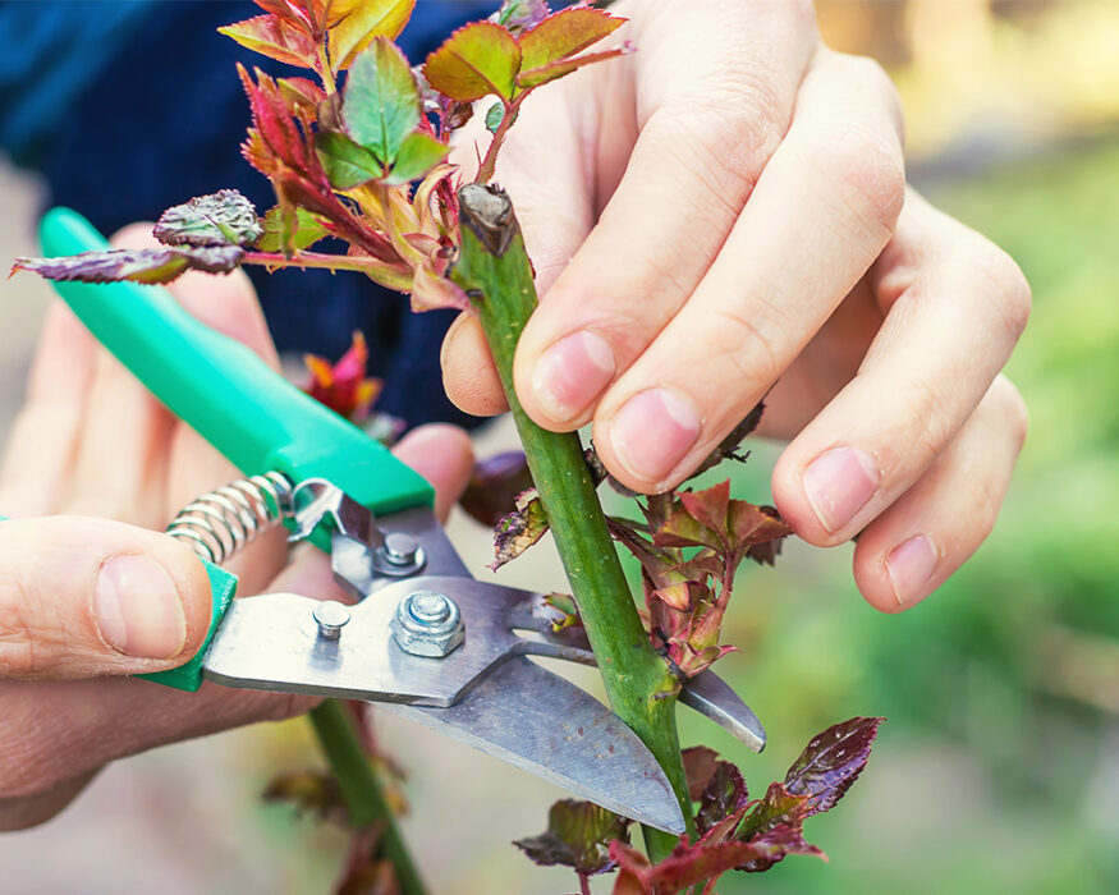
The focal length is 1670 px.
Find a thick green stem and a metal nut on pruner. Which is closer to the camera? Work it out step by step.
Thick green stem: at (571, 496), depth ≈ 24.5 cm
Metal nut on pruner: at (427, 624), depth ≈ 28.6 cm
Comparison: 24.5 < 28.6
Answer: thick green stem
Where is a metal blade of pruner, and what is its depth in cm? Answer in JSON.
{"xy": [445, 661], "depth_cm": 28.4}
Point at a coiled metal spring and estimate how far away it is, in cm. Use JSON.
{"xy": [233, 515], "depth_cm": 31.3}
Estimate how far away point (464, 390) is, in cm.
27.0
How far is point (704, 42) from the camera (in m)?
0.31
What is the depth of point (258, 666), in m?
0.28
